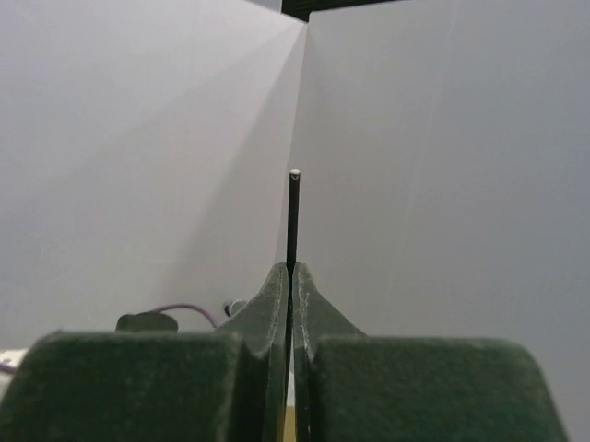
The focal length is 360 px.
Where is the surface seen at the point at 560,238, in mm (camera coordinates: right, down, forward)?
(423, 22, 570)

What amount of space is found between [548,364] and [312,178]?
632 mm

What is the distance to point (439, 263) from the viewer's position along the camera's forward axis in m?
0.723

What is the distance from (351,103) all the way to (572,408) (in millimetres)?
711

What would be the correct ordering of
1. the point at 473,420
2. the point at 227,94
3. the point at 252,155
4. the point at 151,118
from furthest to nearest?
1. the point at 252,155
2. the point at 227,94
3. the point at 151,118
4. the point at 473,420

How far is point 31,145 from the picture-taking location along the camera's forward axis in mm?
639

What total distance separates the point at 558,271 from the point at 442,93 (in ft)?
1.224

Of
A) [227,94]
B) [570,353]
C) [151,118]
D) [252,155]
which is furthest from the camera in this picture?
[252,155]

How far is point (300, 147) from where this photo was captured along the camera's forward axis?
0.975 metres

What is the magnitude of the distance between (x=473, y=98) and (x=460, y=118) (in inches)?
1.51

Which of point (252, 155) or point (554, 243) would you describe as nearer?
point (554, 243)

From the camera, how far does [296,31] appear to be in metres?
0.898

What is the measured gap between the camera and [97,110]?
686mm

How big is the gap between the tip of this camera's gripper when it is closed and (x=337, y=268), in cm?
78.3

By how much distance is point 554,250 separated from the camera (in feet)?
1.900

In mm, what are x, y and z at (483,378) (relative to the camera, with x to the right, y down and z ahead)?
(17, 14, 32)

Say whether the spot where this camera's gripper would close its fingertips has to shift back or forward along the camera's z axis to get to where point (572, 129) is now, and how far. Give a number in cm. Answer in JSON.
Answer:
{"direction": "forward", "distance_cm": 39.8}

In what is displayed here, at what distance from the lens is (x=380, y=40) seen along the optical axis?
0.772 m

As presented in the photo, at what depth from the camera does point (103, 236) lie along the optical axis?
764 millimetres

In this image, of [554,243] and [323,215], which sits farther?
[323,215]

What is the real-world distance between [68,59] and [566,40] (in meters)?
0.817

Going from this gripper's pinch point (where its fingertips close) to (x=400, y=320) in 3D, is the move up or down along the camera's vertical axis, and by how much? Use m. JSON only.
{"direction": "down", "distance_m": 0.193}

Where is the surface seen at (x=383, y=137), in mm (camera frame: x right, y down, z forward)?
(193, -191, 789)

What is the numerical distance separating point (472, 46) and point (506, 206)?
29.2 cm

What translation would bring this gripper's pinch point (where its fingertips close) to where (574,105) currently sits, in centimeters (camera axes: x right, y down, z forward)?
(42.5, -20.0, 39.3)

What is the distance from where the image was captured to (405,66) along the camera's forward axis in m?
0.737

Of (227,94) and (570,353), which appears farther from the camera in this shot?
(227,94)
